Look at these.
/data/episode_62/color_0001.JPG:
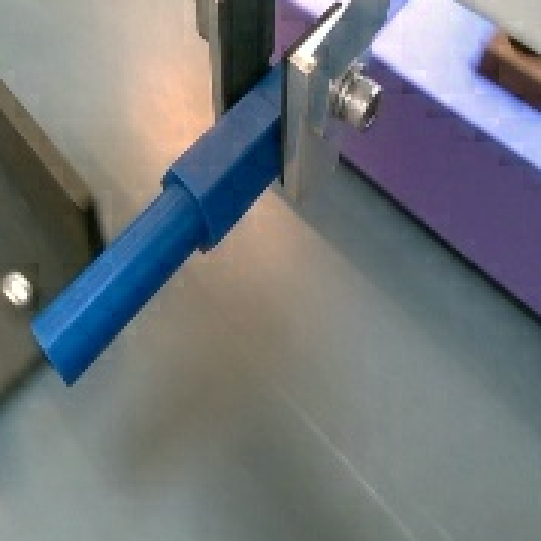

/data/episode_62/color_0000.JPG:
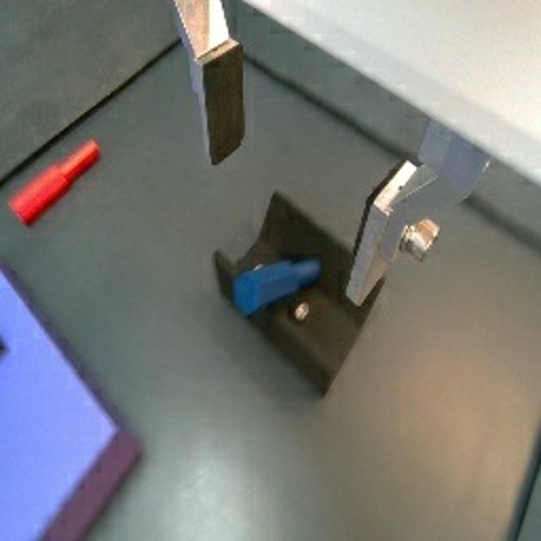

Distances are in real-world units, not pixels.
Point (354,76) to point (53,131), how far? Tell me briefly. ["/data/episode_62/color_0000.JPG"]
The distance separating point (354,76) and point (53,131) is roughly 36.9 cm.

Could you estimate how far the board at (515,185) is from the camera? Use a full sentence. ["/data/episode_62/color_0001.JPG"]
The distance between the camera and the board at (515,185) comes out to 18.6 cm.

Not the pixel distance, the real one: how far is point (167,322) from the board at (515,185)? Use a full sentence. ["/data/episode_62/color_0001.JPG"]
The estimated distance from the board at (515,185) to point (167,322) is 14.5 cm.

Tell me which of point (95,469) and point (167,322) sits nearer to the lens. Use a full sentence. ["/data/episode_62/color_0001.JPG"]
Between point (95,469) and point (167,322), the one closer to the camera is point (95,469).

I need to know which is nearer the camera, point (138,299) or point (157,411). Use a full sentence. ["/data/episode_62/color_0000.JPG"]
The nearer to the camera, of point (138,299) and point (157,411), is point (157,411).

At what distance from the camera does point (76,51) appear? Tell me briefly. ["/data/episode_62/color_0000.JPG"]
Along the camera's viewing axis, point (76,51) is 41.0 cm out.

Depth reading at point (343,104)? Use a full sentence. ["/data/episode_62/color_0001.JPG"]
The distance between the camera and point (343,104) comes out to 12.1 cm.

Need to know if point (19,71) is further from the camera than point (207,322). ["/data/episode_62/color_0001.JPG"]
yep

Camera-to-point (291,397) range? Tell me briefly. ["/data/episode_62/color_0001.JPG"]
Looking through the camera, point (291,397) is about 18.7 cm away.

